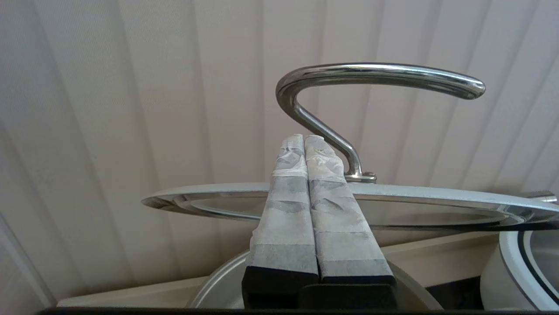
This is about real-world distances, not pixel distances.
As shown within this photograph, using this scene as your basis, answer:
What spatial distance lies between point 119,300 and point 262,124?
0.353m

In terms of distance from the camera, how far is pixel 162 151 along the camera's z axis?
15.06 inches

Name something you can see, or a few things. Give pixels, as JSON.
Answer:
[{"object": "steel loop handle", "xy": [375, 78]}]

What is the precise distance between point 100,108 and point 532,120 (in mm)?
631

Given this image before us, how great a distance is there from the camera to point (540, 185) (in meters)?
0.540

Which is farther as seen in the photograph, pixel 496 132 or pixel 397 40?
pixel 496 132

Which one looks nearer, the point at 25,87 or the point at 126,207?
the point at 25,87

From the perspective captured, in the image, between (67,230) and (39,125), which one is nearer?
(39,125)

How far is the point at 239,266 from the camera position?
396 mm

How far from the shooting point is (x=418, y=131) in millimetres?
439

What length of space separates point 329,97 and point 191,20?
7.50 inches

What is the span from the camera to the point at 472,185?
1.701 feet

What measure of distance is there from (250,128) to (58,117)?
0.742ft

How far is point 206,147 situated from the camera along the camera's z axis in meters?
0.394

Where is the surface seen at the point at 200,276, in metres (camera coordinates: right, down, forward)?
(-0.139, 0.202, 0.499)

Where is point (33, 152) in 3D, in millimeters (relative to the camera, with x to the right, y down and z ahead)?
(-301, -9, 349)

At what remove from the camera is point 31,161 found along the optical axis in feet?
1.163

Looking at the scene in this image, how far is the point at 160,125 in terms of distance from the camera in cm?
36.2
